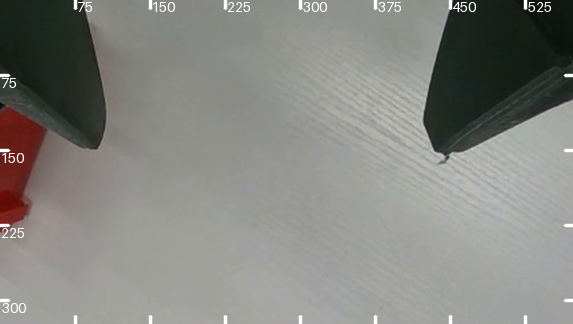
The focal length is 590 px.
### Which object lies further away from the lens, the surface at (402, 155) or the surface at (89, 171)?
The surface at (89, 171).

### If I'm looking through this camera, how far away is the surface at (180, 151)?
37.8 centimetres.

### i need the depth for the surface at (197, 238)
38.4 centimetres.

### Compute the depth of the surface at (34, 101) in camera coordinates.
10.2 centimetres.

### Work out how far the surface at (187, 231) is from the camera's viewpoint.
38.5 centimetres.

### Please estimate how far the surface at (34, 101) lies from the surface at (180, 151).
27.7 centimetres.

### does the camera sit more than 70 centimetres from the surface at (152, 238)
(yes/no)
No.

